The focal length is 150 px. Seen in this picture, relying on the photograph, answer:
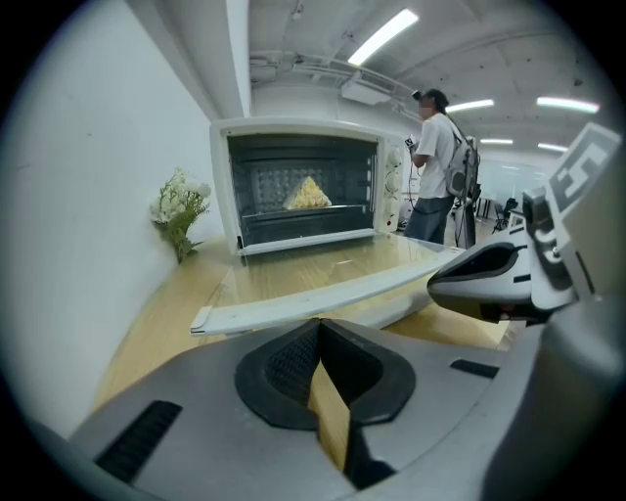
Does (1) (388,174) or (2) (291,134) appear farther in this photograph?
(1) (388,174)

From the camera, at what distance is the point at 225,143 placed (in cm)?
19.6

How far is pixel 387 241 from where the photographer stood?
375mm

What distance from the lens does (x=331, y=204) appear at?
1.138 feet

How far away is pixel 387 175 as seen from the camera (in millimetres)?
310

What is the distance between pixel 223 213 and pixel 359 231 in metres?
0.30

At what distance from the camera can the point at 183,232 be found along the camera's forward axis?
287 mm

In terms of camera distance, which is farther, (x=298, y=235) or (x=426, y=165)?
(x=426, y=165)

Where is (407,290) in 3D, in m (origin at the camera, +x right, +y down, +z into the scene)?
(0.139, 0.064, 0.199)

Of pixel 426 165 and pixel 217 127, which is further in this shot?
pixel 426 165

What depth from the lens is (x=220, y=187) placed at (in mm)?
218

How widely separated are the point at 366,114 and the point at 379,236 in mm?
3902

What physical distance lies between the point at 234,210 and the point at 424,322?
34.7 cm

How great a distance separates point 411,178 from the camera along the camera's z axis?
3.44 metres

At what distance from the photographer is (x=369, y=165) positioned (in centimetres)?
33.0

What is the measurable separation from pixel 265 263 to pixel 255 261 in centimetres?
2.7

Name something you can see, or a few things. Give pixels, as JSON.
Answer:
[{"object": "oven", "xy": [302, 181]}]

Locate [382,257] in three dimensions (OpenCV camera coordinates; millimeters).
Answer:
(140, 20, 292)
